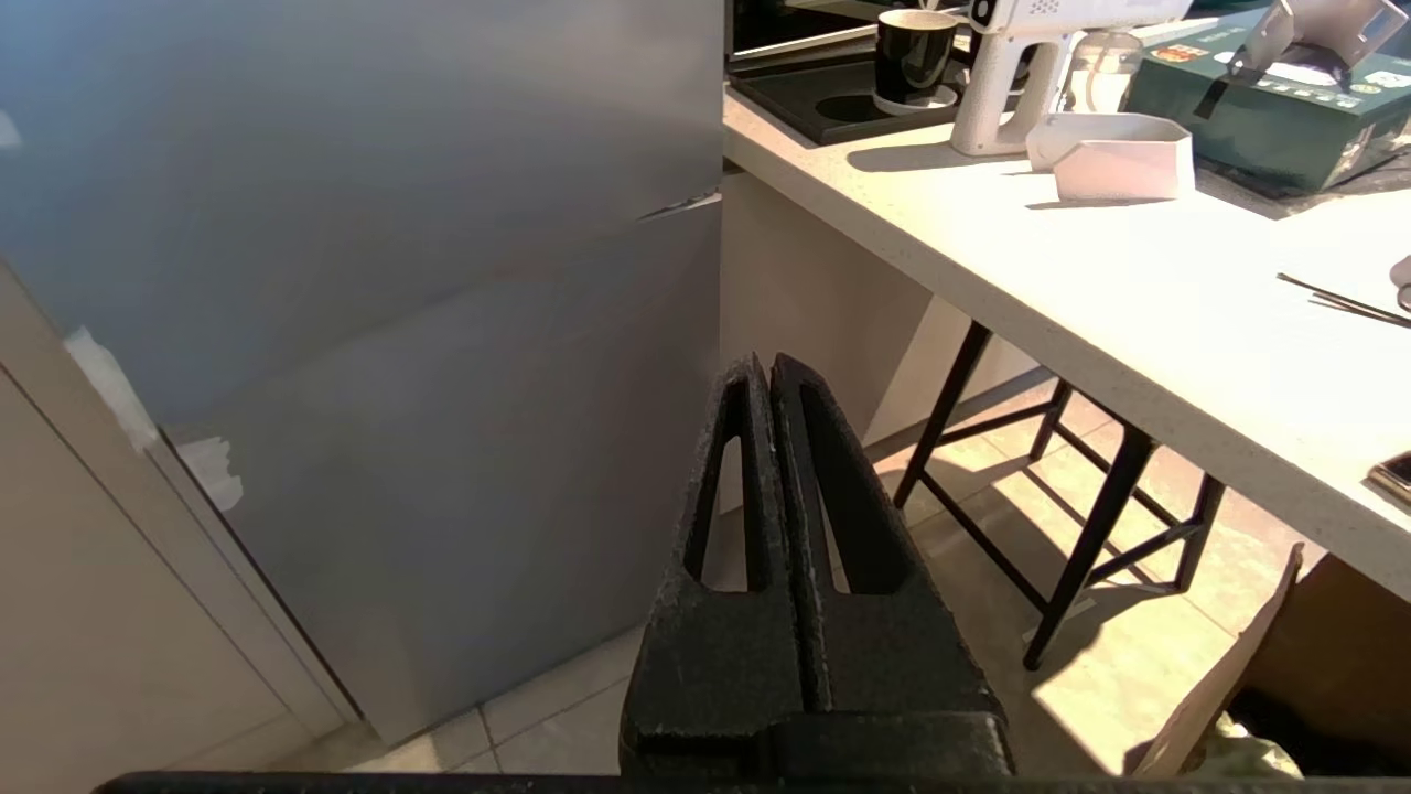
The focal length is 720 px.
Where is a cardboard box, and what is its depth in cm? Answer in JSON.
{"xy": [1291, 125], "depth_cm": 68.4}
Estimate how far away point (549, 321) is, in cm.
83.7
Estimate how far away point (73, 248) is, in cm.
56.3
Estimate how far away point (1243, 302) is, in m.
0.57
